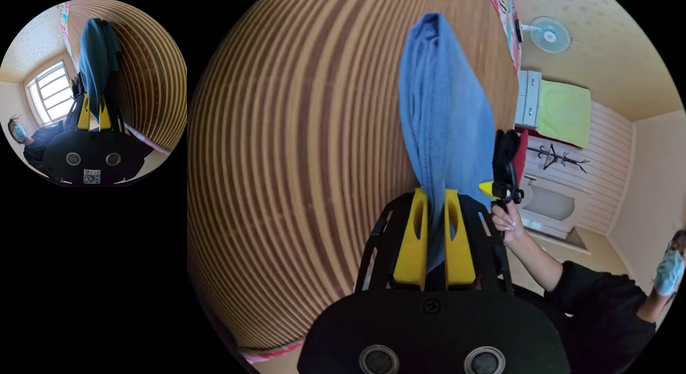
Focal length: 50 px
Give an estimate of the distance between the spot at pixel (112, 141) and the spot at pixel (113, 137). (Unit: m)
The actual distance between the spot at pixel (112, 141) and the spot at pixel (113, 137) is close to 0.005 m.
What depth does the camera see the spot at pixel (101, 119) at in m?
The distance from the camera to the spot at pixel (101, 119) comes out to 0.068 m.
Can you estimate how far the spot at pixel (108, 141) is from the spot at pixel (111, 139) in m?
From the spot at pixel (111, 139) to the spot at pixel (108, 141) it is 0.004 m.
